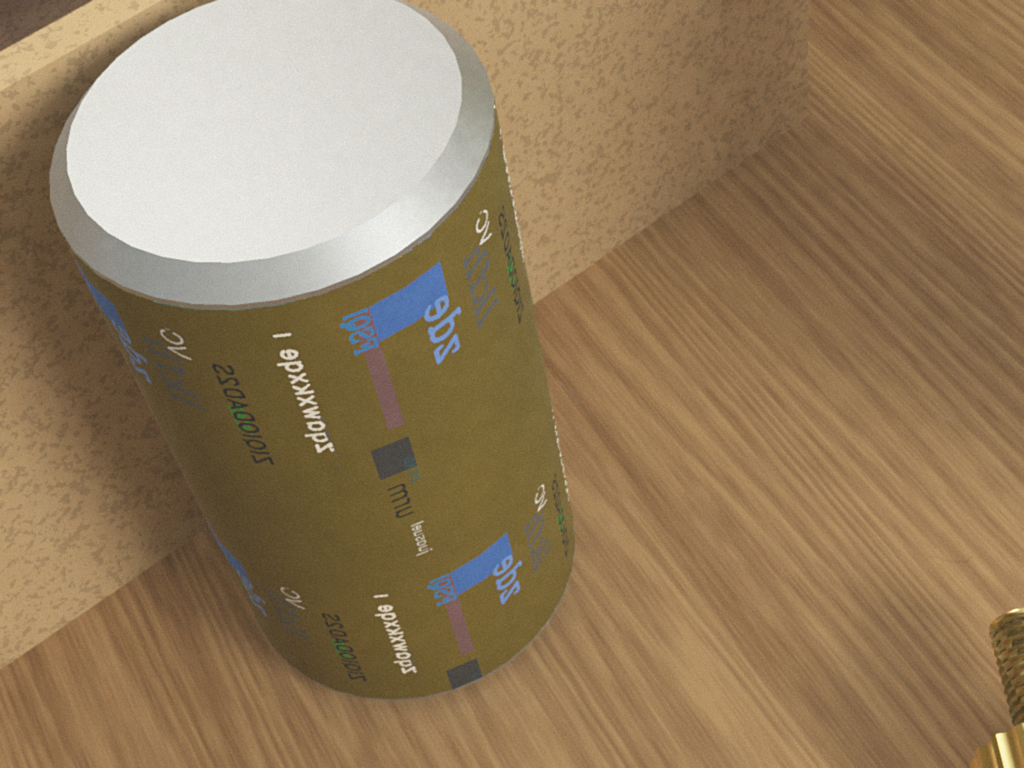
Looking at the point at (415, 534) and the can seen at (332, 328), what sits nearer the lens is the can seen at (332, 328).
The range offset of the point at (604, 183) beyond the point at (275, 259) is 14.2 cm.
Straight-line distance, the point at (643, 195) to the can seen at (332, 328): 16.1 cm.
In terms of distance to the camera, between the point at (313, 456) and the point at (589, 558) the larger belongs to the point at (589, 558).
